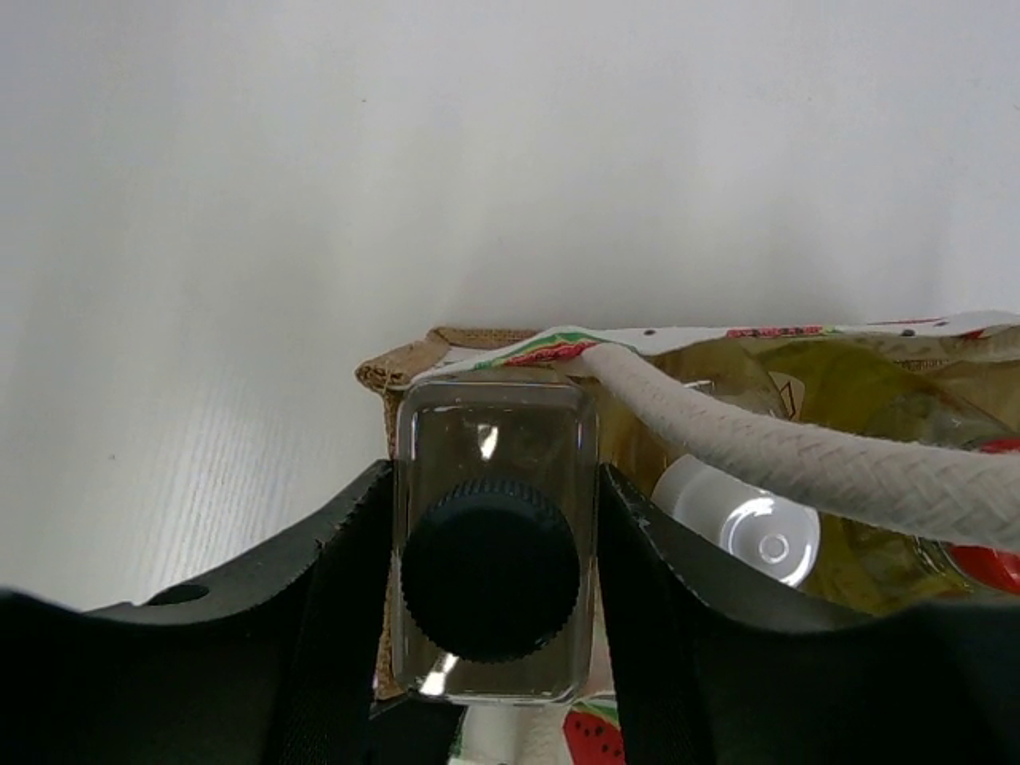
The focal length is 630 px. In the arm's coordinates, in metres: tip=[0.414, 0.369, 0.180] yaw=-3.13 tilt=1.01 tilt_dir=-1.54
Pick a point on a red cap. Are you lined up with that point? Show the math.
Red cap: pixel (980, 566)
Going straight down, the gripper lands at: (494, 472)
Gap right in the image ~ 0.089 m
Gap up in the image ~ -0.016 m
Image right, in the arm's axes = (cos(yaw), sin(yaw)) = (cos(-3.13), sin(-3.13)) = (-1.000, -0.012)
Image up, in the arm's axes = (-sin(yaw), cos(yaw)) = (0.012, -1.000)
Move = gap right * image right + gap up * image up = 0.089 * (-1.000, -0.012) + (-0.016) * (0.012, -1.000) = (-0.089, 0.015) m
New position = tip + move = (0.414, 0.369) + (-0.089, 0.015) = (0.325, 0.384) m
Distance to move = sqrt((-0.089)**2 + 0.015**2) = 0.090 m
Lined up (within 0.02 m)? 0.090 >= 0.02, so no
